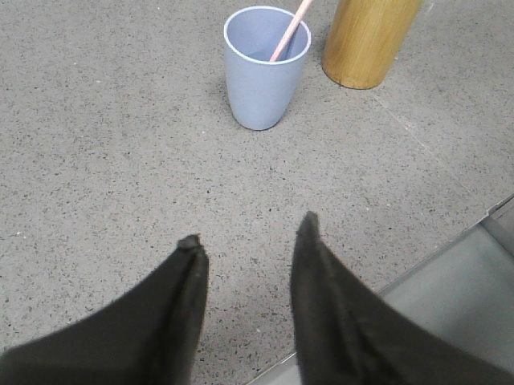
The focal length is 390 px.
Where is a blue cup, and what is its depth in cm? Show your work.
Location: (261, 86)
Endpoints: (225, 68), (302, 68)
Apparent size = 302 - 225 = 77 px
Real size ≈ 7.0 cm
Depth = focal length · real size / apparent size = 390 · 7.0 / 77 = 35.5 cm
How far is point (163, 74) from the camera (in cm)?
46.1
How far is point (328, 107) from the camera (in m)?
0.46
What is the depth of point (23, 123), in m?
0.40
